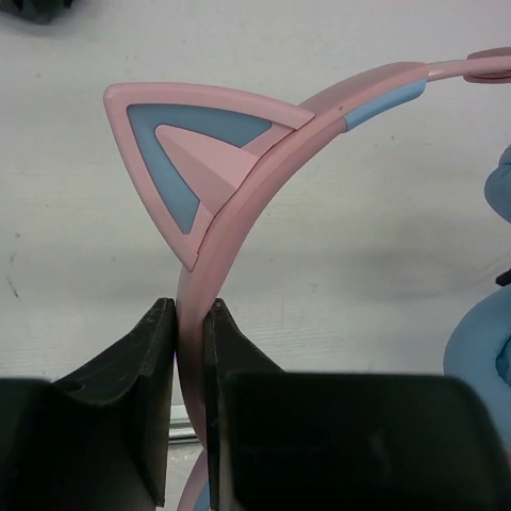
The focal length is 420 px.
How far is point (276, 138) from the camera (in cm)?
11.1
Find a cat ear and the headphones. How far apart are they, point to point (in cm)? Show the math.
Cat ear: at (190, 141), depth: about 11.4 cm
Headphones: at (209, 153), depth: about 11.4 cm
Offset in the image plane: about 0.6 cm
Depth offset = 11.4 - 11.4 = 0.0 cm
Distance = sqrt(offset in the image plane^2 + depth offset^2) = sqrt(0.6^2 + 0.0^2) = 0.6 cm
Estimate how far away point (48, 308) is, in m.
0.393
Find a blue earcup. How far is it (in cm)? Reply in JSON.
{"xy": [495, 348], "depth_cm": 17.0}
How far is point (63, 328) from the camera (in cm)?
39.5
